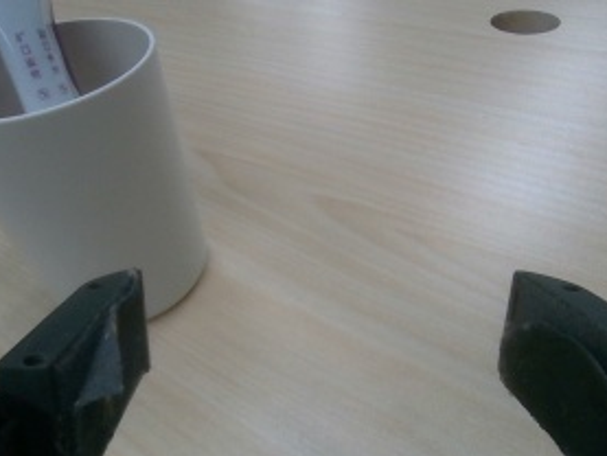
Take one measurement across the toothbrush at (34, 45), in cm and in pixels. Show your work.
True size ~ 1.6 cm
Edge pixels: (3, 57), (55, 38)
Size in the image = sqrt((55 - 3)**2 + (57 - 38)**2) = 55 px
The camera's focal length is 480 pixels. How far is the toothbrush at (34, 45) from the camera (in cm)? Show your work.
Depth = focal length * true size / size in the image = 480 * 1.6 / 55 = 14.0 cm
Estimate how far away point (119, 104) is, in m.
0.135
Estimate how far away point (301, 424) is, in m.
0.160
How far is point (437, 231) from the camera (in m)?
0.216
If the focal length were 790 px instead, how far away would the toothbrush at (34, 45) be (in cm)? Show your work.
Depth = focal length * true size / size in the image = 790 * 1.6 / 55 = 23.0 cm
